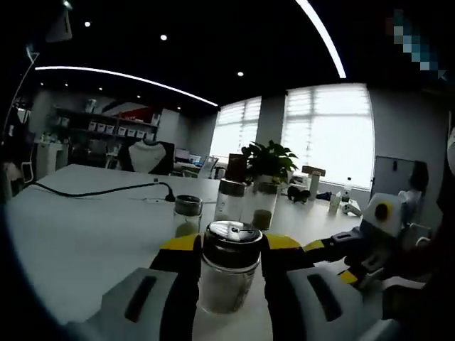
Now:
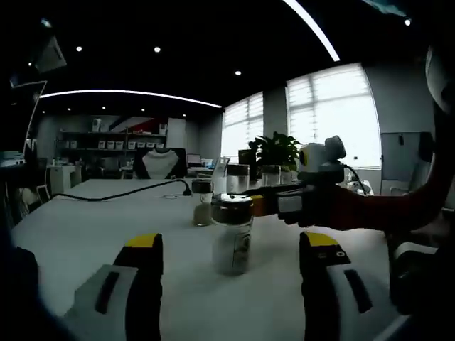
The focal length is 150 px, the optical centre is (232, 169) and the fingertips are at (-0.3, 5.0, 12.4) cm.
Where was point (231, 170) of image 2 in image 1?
[225, 189]
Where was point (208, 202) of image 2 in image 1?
[195, 224]
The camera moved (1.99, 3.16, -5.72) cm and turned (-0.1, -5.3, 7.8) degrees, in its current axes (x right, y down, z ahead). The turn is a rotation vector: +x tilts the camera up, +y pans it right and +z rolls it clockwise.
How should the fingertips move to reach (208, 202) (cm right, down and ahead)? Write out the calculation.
Same point in image 1: (195, 224)
Lens distortion: too large to triangulate
Estimated depth ≈ 28.4 cm
Right of the camera ≈ -4.6 cm
Down from the camera ≈ 6.5 cm
From the fingertips = (right, down, depth) − fingertips = (-4.6, 6.5, 28.4) − (-0.3, 5.0, 12.4) = (-4.3, 1.5, 16.0) cm
Between the fingers? no
